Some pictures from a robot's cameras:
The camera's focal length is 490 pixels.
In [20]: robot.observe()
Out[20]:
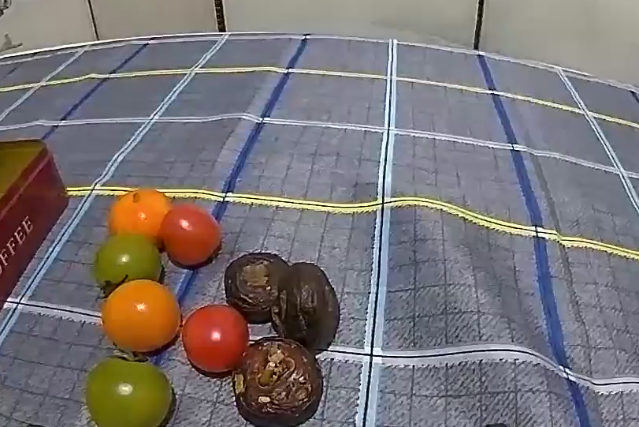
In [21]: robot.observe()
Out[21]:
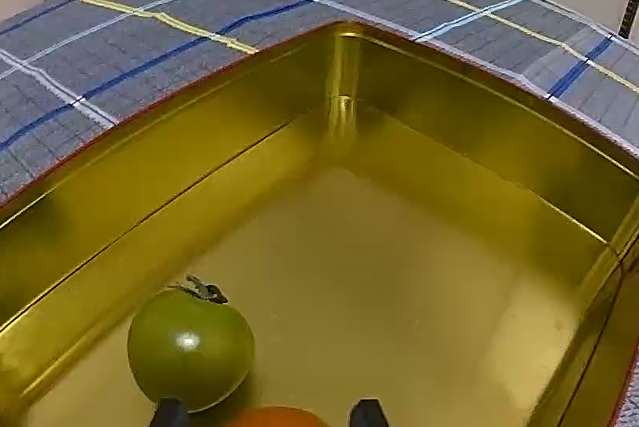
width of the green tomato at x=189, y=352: 1.4 inches.
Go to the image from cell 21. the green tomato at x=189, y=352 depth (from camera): 5.1 inches.
